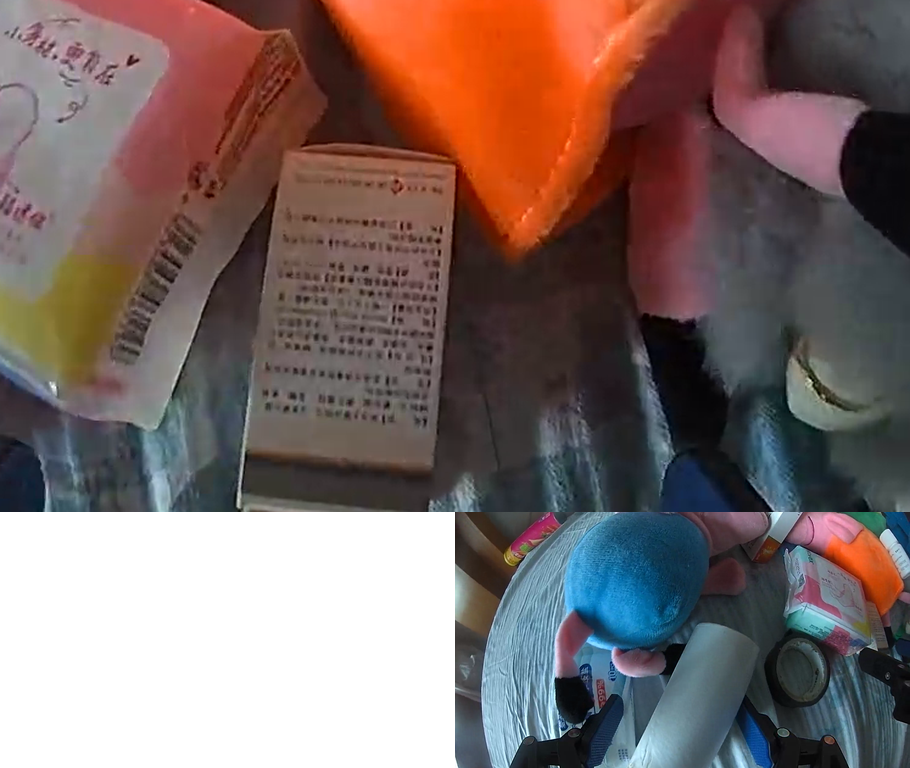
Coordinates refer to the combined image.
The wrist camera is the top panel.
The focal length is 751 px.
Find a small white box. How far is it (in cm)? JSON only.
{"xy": [354, 334], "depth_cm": 11.4}
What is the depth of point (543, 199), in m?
0.105
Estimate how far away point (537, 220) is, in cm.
11.0
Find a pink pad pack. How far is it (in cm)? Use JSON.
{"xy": [42, 163], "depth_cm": 10.9}
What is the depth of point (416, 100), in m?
0.116
